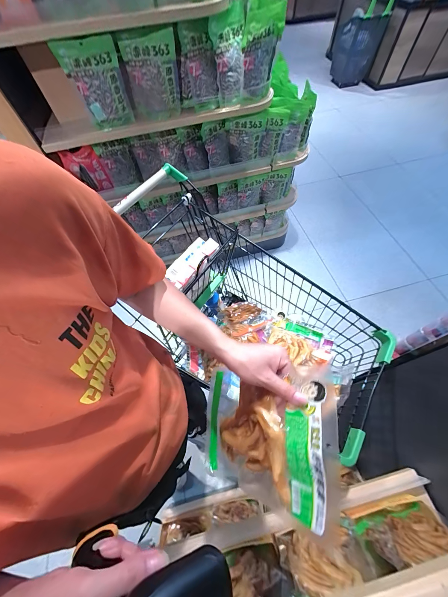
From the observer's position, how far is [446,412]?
1.722ft

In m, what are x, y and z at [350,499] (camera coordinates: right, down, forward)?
(0.328, 0.519, 0.593)

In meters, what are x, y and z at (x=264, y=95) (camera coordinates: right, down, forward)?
(0.170, -0.845, 0.953)

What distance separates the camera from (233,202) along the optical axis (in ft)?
4.24

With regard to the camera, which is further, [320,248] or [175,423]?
[320,248]

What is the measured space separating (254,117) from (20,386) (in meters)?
1.21

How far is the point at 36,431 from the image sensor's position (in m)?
0.20

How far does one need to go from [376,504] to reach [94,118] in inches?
58.54

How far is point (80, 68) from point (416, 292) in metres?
2.00

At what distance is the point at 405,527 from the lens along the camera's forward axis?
0.50m

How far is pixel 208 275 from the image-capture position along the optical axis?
2.329 feet

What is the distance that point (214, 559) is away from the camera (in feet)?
0.66

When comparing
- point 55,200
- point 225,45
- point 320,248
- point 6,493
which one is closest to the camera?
point 55,200

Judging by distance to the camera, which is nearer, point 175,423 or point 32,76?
point 175,423

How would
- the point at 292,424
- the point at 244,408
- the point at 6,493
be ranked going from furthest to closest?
the point at 244,408 → the point at 292,424 → the point at 6,493

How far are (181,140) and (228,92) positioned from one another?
255 mm

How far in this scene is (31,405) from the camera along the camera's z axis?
0.592 feet

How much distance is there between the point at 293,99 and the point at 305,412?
3.994 feet

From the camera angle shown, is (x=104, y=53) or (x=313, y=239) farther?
(x=313, y=239)

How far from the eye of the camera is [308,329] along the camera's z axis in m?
0.77

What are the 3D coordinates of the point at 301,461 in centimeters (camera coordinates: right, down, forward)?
(9.7, 20.5, 28.9)

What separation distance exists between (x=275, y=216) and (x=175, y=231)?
652 mm

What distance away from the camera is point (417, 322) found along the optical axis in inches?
57.32
